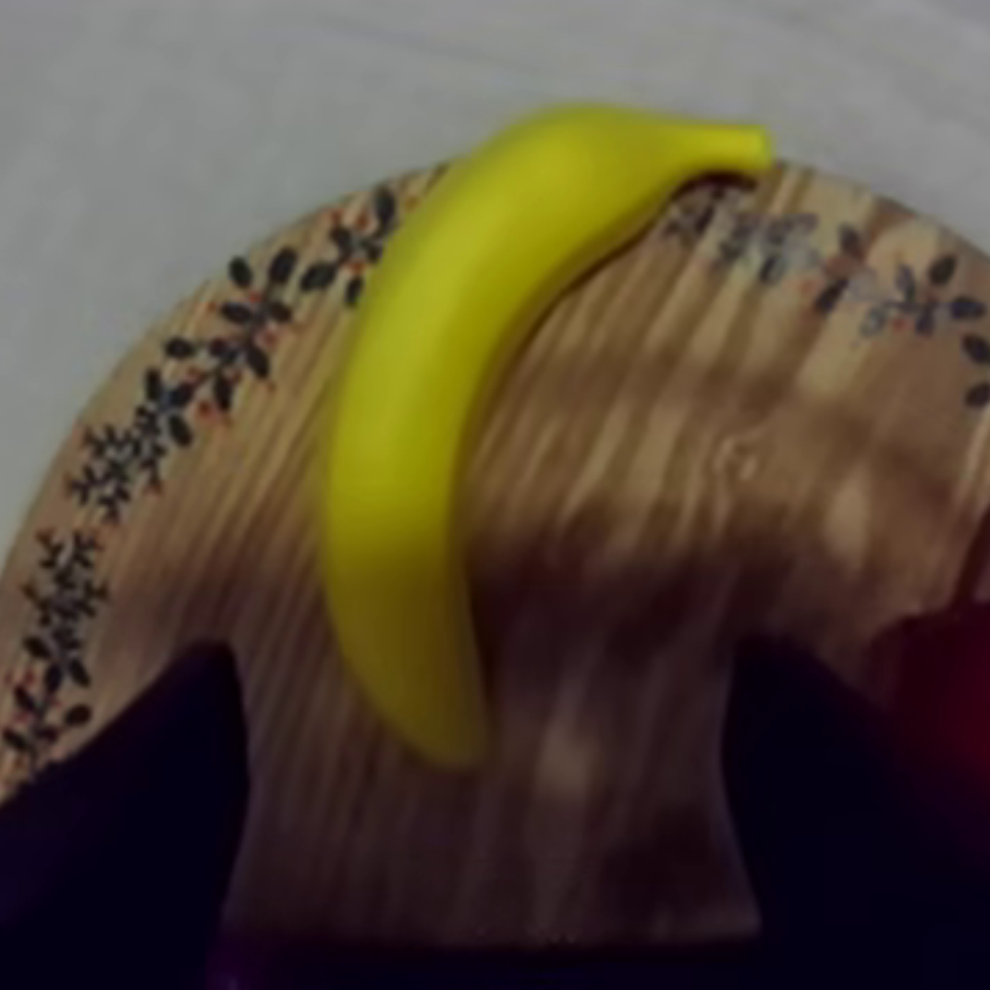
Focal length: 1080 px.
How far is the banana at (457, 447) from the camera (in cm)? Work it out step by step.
Real size ≈ 13.8 cm
Edges: (347, 672), (625, 109)
Apparent size = √((625 - 347)² + (672 - 109)²) = 628 px
Distance from the camera = focal length · real size / apparent size = 1080 · 13.8 / 628 = 23.7 cm
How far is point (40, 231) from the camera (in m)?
0.295
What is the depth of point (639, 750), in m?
0.245
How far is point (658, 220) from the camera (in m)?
0.243
